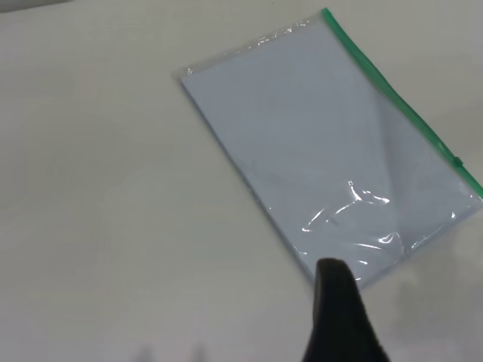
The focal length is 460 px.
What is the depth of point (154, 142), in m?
0.496
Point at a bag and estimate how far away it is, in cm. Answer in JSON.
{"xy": [324, 143], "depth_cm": 53.6}
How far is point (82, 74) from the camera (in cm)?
50.8
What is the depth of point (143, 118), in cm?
50.3
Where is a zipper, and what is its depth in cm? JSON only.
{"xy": [395, 99], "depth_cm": 57.3}
